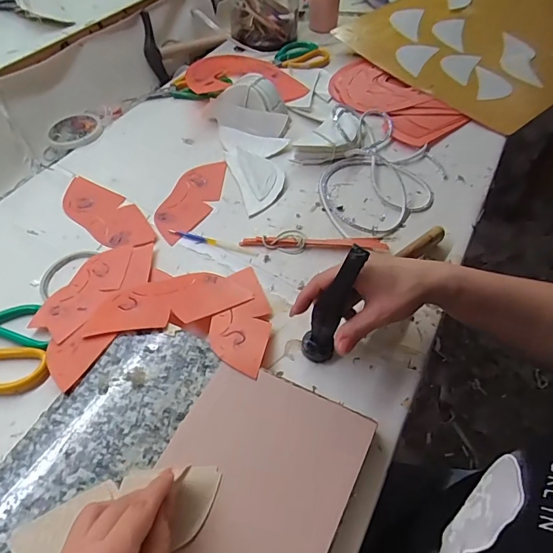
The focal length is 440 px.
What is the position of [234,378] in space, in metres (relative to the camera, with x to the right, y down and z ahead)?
(-0.041, 0.100, 0.428)

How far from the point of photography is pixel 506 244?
1.568 metres

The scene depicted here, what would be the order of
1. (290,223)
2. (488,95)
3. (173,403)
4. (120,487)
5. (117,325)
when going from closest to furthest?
1. (120,487)
2. (173,403)
3. (117,325)
4. (290,223)
5. (488,95)

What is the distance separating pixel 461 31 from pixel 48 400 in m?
1.097

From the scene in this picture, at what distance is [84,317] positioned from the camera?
480mm

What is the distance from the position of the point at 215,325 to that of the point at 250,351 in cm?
5.3

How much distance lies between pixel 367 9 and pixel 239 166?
0.707m

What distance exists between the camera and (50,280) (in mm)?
533

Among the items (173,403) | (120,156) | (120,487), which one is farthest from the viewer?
(120,156)

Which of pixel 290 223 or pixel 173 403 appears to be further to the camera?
pixel 290 223

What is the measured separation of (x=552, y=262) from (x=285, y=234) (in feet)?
4.521

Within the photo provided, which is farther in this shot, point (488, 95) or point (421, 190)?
point (488, 95)

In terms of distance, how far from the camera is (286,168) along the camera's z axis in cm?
67.3

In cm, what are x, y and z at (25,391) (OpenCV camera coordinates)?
(-25.2, 11.6, 43.9)

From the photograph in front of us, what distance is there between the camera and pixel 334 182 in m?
0.657

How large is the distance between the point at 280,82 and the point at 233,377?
1.989ft

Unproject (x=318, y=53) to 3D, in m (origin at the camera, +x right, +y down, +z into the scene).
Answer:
(0.088, -0.470, 0.921)

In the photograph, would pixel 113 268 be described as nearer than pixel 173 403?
No

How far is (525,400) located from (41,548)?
1214 millimetres

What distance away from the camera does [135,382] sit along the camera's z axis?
1.396 feet

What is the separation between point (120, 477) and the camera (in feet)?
1.214

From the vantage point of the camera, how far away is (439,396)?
46.89 inches

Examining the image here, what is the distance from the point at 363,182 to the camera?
0.662 meters
